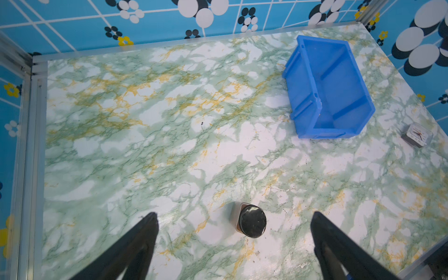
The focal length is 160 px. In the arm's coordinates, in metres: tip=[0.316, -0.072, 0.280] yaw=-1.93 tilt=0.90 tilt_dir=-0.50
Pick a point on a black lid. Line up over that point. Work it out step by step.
Black lid: pixel (252, 217)
Spot straight below the gripper: (207, 211)
Error right in the image ≈ 0.067 m
Error up in the image ≈ -0.007 m
Image right, in the arm's axes = (cos(yaw), sin(yaw)) = (cos(-1.93), sin(-1.93)) = (-0.352, -0.936)
Image up, in the arm's axes = (-sin(yaw), cos(yaw)) = (0.936, -0.352)
Move = error right * image right + error up * image up = 0.067 * (-0.352, -0.936) + (-0.007) * (0.936, -0.352) = (-0.030, -0.060) m
New position = tip + move = (0.316, -0.072) + (-0.030, -0.060) = (0.286, -0.132) m
Length of the move = sqrt((-0.030)^2 + (-0.060)^2) = 0.067 m
Lined up to begin with (within 0.02 m)? 0.067 >= 0.02, so no
